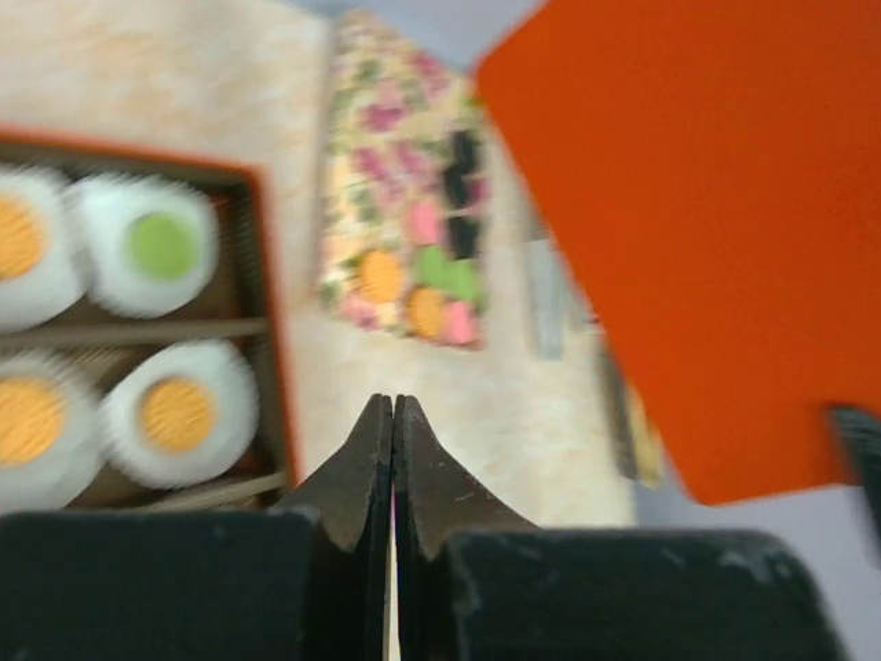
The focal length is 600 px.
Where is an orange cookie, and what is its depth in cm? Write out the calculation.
Pixel: (13, 409)
Endpoints: (12, 378), (12, 464)
Size in pixels = 464 − 378 = 86 px
True size ≈ 4.7 cm
Distance from the camera = focal length × true size / size in pixels = 600 × 4.7 / 86 = 32.8 cm
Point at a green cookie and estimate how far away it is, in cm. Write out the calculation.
Pixel: (163, 241)
Endpoints: (146, 214), (177, 277)
Size in pixels = √((177 − 146)² + (277 − 214)²) = 70 px
True size ≈ 4.5 cm
Distance from the camera = focal length × true size / size in pixels = 600 × 4.5 / 70 = 38.6 cm
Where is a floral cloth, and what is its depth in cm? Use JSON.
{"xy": [406, 186], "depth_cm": 58.2}
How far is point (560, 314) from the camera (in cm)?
75.7
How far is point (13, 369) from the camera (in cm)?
31.9
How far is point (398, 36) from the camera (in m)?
0.600
